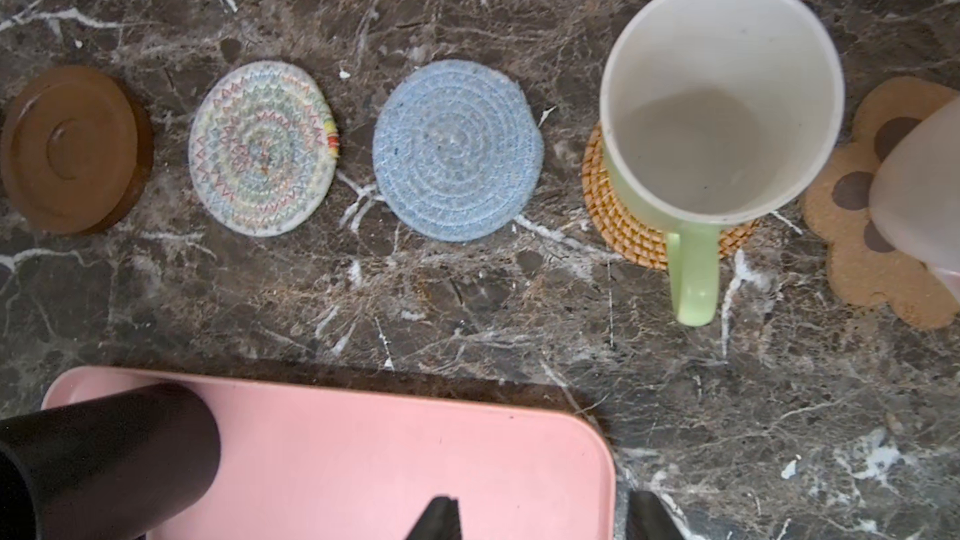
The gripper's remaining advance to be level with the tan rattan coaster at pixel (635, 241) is 0.179 m.
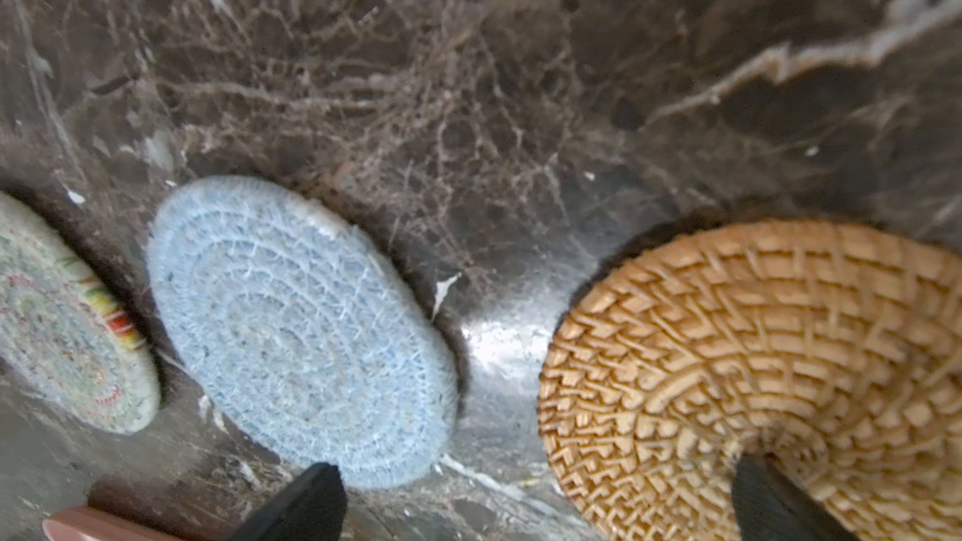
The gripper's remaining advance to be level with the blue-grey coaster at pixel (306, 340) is 0.034 m.
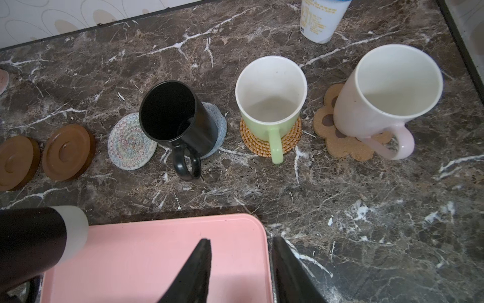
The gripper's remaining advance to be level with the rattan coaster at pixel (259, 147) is 0.200 m.
